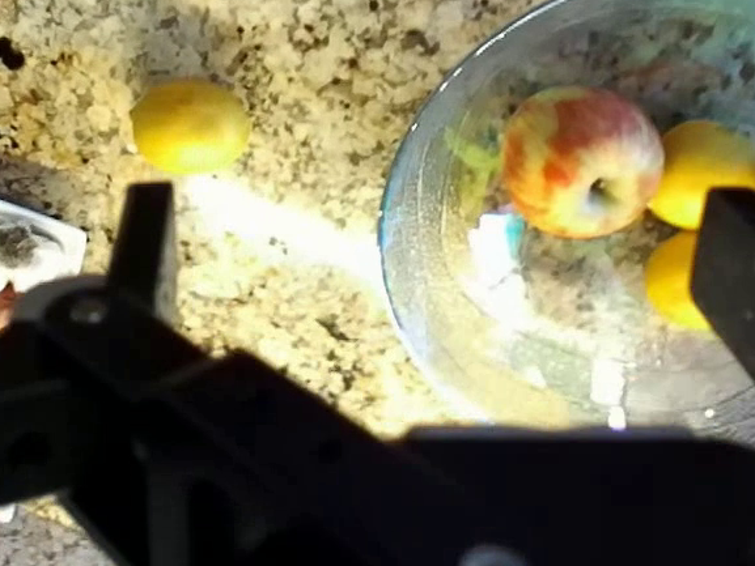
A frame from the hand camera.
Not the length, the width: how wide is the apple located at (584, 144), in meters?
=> Approx. 0.081 meters.
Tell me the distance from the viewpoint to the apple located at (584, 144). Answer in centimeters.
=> Approx. 48.5 centimeters.
